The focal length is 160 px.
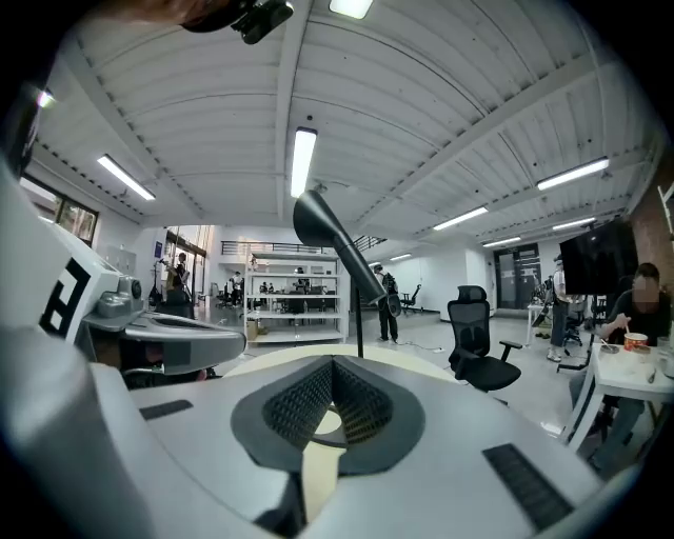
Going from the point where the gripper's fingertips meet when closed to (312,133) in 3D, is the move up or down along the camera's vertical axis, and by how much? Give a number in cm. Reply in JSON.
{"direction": "up", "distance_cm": 137.1}

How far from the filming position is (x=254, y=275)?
2927mm

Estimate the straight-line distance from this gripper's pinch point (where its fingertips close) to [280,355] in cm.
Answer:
94.6

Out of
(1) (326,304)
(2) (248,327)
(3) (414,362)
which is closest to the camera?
(3) (414,362)

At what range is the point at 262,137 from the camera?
4.884ft

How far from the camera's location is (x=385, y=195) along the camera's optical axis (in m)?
2.645

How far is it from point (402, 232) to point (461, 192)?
223.6cm

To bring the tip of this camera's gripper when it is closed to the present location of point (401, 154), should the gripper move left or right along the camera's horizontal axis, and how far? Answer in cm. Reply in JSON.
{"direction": "right", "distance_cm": 95.4}

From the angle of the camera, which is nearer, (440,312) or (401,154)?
(401,154)

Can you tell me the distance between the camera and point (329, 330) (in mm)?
3747

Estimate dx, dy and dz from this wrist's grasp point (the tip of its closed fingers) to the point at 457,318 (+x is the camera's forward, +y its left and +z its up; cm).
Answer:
(119.3, -122.2, -36.6)

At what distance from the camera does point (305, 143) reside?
4.281 feet

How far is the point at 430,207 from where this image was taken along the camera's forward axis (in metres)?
3.142

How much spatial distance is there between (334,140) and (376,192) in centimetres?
131.8

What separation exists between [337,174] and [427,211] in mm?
2294

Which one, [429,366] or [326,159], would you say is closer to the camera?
[429,366]

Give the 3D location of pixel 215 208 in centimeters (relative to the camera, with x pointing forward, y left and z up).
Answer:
(303.5, 269.2, 153.0)

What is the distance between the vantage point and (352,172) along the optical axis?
7.345 ft

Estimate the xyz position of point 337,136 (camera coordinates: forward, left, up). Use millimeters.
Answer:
(1574, -58, 1684)

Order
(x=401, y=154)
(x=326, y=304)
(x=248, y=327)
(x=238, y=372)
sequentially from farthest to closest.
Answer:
(x=326, y=304)
(x=248, y=327)
(x=401, y=154)
(x=238, y=372)

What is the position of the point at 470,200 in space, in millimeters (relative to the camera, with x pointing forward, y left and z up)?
(2570, -2890, 1578)

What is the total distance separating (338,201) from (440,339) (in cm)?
388.2

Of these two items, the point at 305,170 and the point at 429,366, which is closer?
the point at 429,366

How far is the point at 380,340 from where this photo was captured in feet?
11.209

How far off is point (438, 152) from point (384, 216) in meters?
2.140

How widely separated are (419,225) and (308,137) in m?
4.014

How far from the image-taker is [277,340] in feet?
9.450
